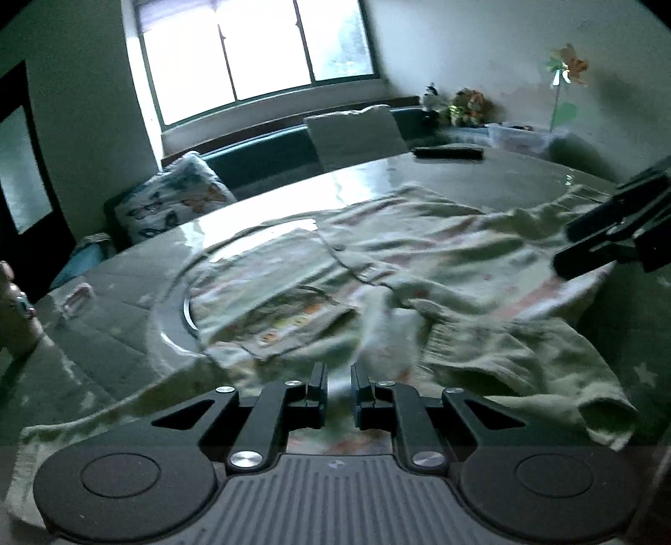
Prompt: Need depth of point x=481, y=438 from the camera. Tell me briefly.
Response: Point x=481, y=438 is at a depth of 6.4 cm.

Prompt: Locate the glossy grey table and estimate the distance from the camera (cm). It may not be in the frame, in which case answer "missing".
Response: x=364, y=176, 57.8 cm

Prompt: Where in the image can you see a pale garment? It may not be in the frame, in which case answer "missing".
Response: x=440, y=268

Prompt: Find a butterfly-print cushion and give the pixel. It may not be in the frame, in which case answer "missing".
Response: x=176, y=201

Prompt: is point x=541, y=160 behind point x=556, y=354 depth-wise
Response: yes

